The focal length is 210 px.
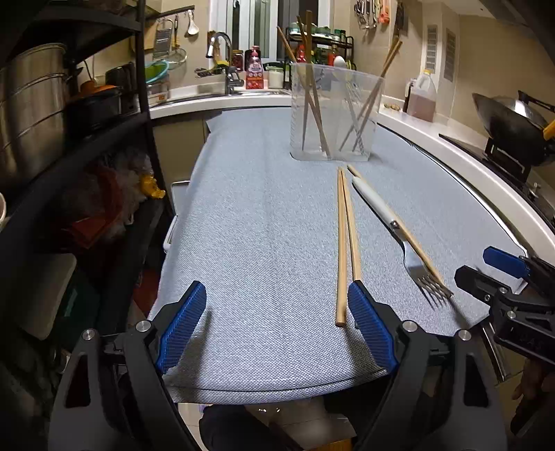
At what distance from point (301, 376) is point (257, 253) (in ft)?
0.333

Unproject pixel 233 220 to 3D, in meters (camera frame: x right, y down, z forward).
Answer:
(-0.043, -0.006, 0.204)

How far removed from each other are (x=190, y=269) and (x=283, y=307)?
7.7 cm

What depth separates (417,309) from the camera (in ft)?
0.423

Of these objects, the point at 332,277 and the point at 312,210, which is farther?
the point at 312,210

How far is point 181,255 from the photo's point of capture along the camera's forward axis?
6.57 inches

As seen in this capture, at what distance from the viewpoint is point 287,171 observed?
290 mm

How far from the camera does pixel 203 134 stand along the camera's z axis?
737 mm

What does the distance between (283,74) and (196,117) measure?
2.235 ft

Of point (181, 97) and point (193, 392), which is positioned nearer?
point (193, 392)

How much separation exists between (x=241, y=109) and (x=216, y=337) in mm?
769

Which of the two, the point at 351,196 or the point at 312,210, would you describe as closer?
the point at 312,210

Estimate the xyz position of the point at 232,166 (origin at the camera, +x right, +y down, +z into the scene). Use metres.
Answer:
(-0.068, -0.088, 0.302)

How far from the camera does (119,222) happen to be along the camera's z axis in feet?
1.872

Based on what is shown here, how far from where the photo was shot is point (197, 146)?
766 mm

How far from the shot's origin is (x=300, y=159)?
1.073 ft

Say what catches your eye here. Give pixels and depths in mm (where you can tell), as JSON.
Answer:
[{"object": "black shelf rack", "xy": [138, 114], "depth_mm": 561}, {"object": "clear container", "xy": [334, 111]}, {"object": "white-handled fork", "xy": [399, 225], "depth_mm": 196}, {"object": "single chopstick", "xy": [416, 243], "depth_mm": 177}, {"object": "grey-blue cloth", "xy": [263, 225], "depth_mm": 199}]

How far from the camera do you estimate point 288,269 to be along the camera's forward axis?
16.0 centimetres
